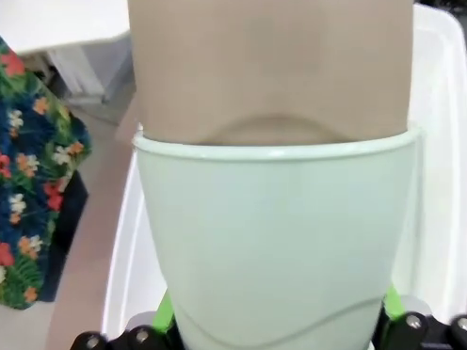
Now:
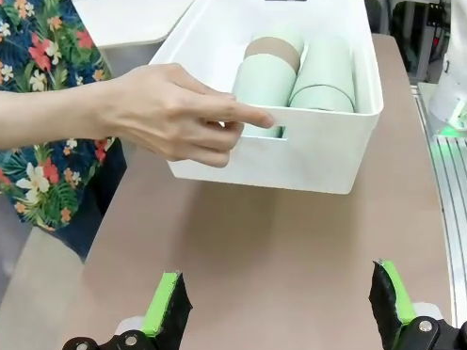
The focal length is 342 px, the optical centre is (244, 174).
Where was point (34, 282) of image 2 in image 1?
hidden
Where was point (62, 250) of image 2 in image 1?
hidden
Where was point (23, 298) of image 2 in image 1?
[5, 312]
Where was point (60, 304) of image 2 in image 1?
[42, 319]
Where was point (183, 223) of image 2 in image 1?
hidden
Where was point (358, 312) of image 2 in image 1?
out of view
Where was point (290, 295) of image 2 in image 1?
out of view
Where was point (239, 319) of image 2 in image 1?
out of view
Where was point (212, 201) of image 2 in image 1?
hidden
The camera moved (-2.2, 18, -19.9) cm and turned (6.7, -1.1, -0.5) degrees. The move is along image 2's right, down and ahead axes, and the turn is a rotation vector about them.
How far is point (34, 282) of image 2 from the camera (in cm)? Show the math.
In image 1: hidden, so can't triangulate
Depth by eye ≈ 152.4 cm
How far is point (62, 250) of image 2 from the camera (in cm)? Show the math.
In image 1: hidden, so can't triangulate
Depth by eye ≈ 164.7 cm
